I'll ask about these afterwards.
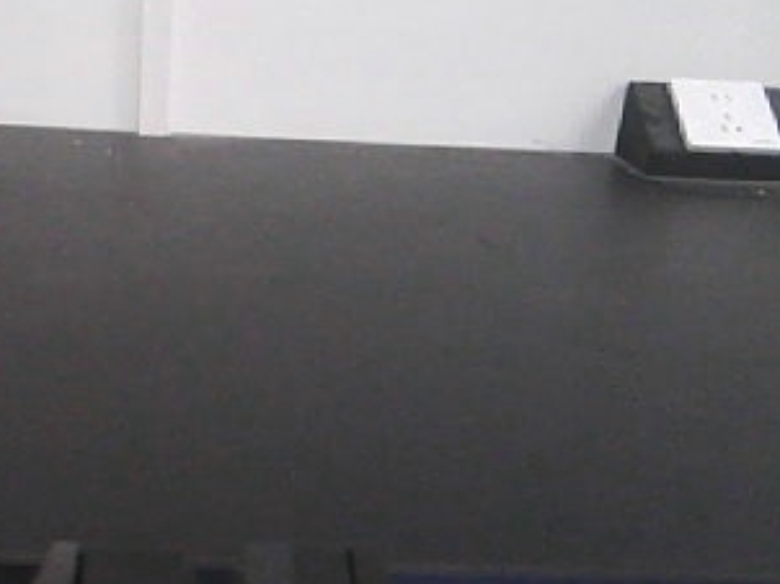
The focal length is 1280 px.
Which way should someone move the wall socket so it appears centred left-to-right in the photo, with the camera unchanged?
Left
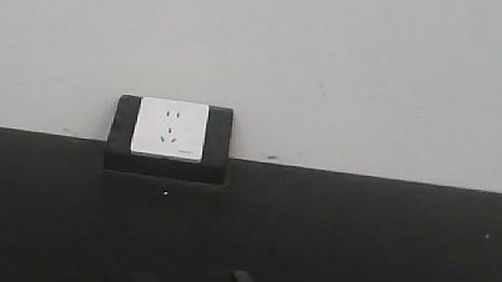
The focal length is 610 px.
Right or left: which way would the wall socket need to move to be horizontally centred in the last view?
Right
